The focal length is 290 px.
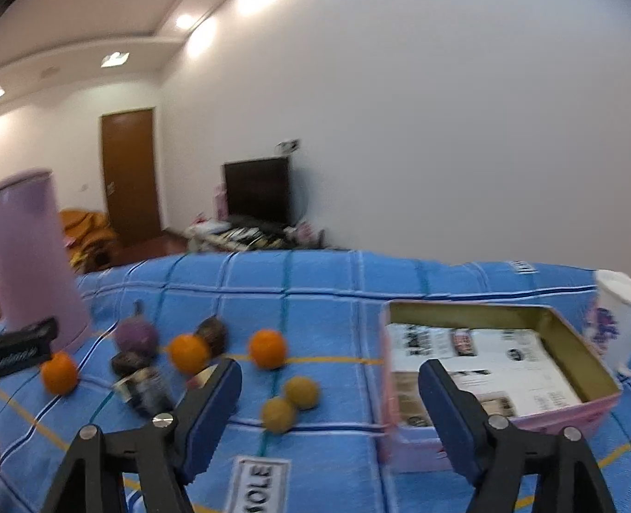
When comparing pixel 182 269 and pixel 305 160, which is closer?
pixel 182 269

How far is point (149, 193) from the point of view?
3707 millimetres

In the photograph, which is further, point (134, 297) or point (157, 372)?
point (134, 297)

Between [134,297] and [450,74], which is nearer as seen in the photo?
[134,297]

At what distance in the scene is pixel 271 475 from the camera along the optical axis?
0.138 m

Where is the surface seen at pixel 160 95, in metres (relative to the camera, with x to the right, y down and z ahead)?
(-2.378, -2.534, 3.385)

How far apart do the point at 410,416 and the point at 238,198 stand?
2092mm

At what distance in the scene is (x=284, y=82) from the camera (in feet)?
5.511

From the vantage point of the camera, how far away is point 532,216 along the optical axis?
91.5 cm

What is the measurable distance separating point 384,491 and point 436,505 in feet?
0.114

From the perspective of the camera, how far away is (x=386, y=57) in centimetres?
117.4

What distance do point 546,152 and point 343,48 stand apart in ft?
3.931

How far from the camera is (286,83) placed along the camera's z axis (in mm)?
1676

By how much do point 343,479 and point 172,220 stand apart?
424.8cm

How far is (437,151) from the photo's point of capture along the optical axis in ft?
3.790

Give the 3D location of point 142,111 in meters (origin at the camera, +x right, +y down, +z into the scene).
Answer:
(-2.595, -2.258, 3.301)

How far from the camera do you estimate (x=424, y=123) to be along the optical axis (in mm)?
1160
